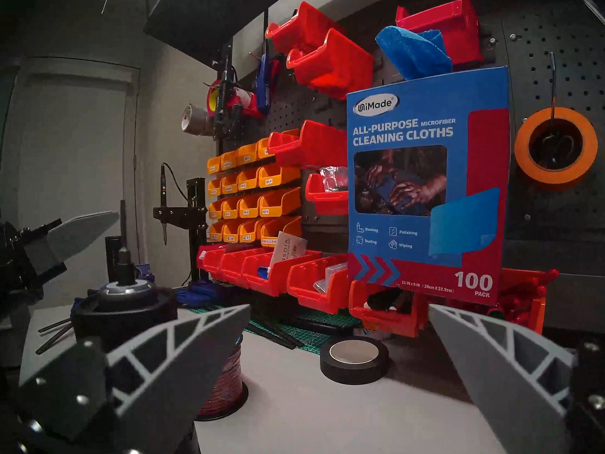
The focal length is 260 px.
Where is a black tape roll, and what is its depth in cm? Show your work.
Location: (350, 360)
Endpoints: (320, 360), (388, 360)
Apparent size = 388 - 320 = 68 px
True size ~ 10.4 cm
Depth = focal length * true size / apparent size = 260 * 10.4 / 68 = 39.8 cm
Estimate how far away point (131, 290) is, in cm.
13.2
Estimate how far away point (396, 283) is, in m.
0.314
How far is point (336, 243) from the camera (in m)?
0.646
